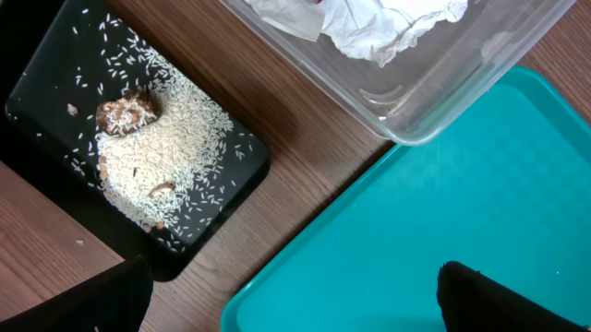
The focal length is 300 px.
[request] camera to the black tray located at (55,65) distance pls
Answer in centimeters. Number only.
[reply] 30.7
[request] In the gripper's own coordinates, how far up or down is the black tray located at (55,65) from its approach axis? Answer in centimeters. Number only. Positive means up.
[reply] 3.2
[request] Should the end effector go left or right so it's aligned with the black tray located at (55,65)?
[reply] left
